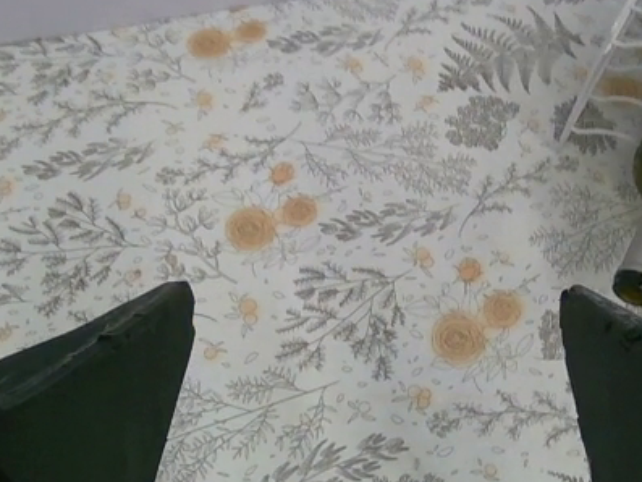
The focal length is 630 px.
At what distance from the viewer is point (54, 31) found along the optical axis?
1.979 feet

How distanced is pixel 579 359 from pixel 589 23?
22.15 inches

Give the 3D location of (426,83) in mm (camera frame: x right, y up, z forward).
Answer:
(97, 145, 567)

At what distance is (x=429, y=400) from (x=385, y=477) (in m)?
0.060

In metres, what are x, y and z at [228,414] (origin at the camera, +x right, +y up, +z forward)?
(-0.062, -0.120, 0.447)

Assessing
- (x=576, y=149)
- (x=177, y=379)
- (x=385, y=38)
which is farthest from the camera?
(x=385, y=38)

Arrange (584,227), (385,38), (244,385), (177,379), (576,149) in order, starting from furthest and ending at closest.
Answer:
(385,38) > (576,149) > (584,227) > (244,385) > (177,379)

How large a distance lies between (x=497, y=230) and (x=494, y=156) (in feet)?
0.235

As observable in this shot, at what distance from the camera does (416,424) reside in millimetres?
436

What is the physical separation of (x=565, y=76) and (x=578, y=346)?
1.635 feet

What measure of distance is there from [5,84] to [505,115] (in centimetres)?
45.0

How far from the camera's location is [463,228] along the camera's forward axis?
500 millimetres

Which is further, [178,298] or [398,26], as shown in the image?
[398,26]

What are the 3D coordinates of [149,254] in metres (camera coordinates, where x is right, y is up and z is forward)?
(-0.132, -0.010, 0.505)

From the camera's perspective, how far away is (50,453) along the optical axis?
0.300 feet

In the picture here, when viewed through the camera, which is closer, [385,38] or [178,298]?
[178,298]

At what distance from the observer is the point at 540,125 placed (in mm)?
541

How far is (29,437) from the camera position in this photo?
86 millimetres

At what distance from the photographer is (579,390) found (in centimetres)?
13.0

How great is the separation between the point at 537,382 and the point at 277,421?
7.32 inches

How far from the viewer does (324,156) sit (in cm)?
53.7

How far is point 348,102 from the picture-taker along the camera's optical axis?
56.2cm

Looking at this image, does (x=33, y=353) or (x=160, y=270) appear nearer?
(x=33, y=353)
